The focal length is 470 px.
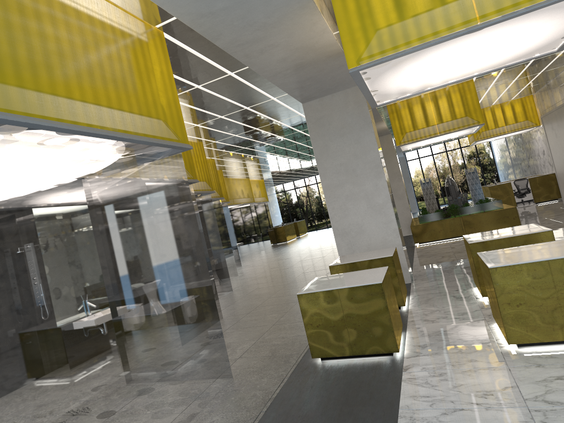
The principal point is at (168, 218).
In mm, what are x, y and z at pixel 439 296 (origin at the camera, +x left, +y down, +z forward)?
(-5860, 1669, 10138)

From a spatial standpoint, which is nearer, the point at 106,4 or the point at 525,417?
the point at 525,417

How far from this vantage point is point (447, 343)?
279 inches

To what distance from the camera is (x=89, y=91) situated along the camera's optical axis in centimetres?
573

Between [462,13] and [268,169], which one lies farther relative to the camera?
[268,169]

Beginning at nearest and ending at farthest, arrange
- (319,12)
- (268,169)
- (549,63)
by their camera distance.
1. (319,12)
2. (549,63)
3. (268,169)

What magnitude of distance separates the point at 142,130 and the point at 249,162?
71.3 feet

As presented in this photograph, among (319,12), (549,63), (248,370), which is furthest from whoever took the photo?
(549,63)

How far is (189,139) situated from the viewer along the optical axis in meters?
17.2

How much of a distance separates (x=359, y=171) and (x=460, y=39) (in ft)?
22.2

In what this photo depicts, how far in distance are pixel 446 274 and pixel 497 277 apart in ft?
21.9

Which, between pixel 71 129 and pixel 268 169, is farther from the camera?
pixel 268 169

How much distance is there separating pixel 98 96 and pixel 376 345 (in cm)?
538

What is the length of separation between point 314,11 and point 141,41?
2.68m

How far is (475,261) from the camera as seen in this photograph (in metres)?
8.90

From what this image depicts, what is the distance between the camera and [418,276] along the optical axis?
42.2 ft

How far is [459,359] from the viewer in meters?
6.39

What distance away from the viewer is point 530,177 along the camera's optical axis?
25.8 m

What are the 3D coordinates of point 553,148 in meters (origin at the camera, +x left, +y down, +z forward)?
(-19.59, -3.53, 23.84)

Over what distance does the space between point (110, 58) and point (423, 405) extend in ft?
18.7

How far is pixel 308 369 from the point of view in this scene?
734cm

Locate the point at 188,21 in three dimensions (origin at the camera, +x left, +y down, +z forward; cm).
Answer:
(-30, -276, 659)

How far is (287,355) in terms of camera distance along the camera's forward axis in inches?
326
